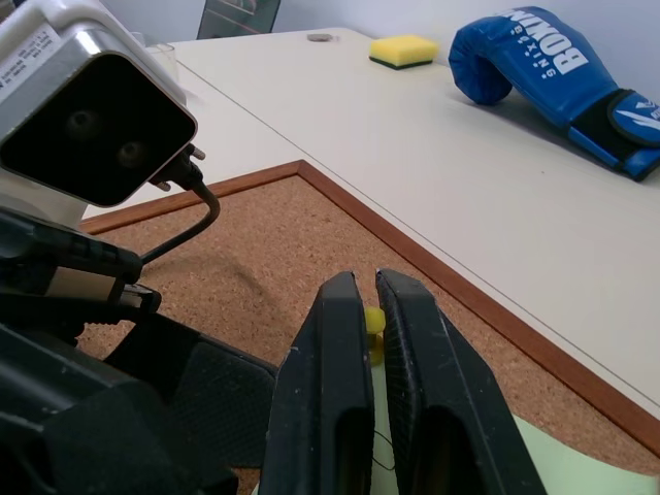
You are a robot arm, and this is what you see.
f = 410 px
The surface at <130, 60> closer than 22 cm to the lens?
Yes
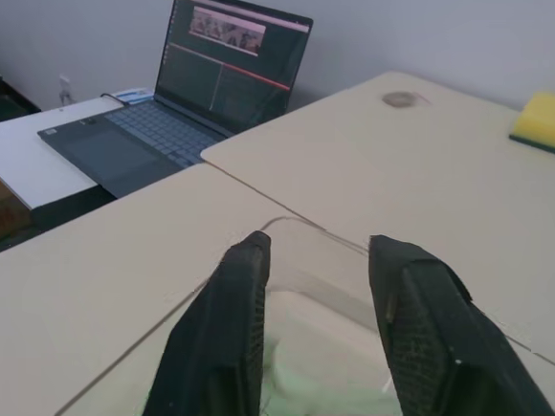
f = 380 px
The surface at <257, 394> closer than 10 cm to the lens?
Yes
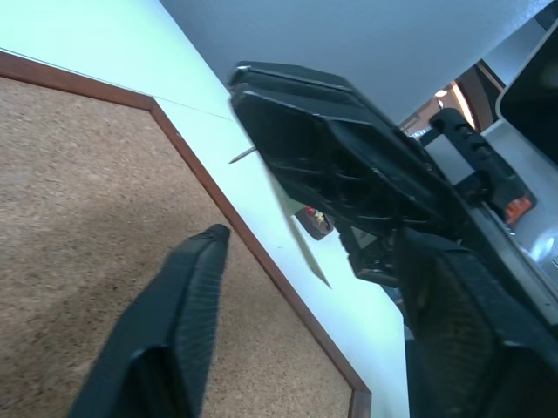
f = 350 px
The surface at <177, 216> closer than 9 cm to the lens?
No
